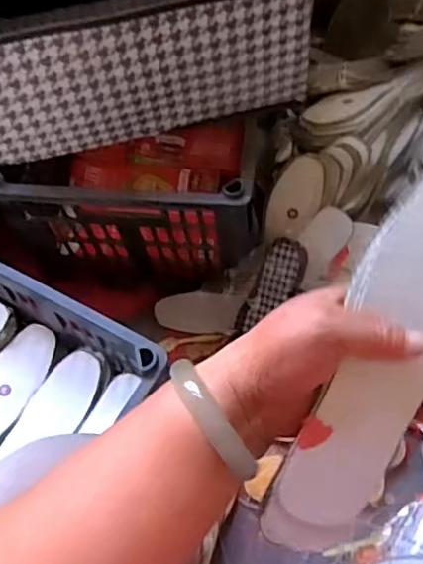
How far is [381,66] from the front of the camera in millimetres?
862

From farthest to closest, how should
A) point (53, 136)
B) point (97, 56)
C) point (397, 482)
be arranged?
point (397, 482)
point (53, 136)
point (97, 56)

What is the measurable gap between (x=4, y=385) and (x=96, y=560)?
0.50 meters

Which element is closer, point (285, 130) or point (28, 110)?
point (28, 110)

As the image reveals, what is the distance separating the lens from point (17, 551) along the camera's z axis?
290mm

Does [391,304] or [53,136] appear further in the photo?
[53,136]

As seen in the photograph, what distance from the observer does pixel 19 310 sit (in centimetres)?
74.4

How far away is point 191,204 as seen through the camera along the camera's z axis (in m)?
0.76

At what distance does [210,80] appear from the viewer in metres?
0.69

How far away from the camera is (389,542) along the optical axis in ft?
2.45

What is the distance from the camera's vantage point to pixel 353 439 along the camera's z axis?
313 millimetres

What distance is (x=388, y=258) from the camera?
0.988ft

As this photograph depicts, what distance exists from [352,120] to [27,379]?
21.81 inches

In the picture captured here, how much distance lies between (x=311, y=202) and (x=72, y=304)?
357 mm

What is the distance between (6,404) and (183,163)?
48.6 centimetres

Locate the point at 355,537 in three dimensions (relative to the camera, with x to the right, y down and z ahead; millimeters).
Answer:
(192, 340, 759)

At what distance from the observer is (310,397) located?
304 millimetres

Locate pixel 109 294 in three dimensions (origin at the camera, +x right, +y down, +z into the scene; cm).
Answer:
(-16.0, 2.1, 93.7)

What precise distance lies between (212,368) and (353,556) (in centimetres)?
56.5

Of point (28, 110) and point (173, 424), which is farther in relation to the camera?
point (28, 110)

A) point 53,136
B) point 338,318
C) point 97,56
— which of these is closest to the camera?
point 338,318

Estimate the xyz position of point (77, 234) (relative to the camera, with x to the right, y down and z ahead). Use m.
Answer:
(-0.193, -0.069, 0.861)

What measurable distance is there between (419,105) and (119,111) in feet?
1.54
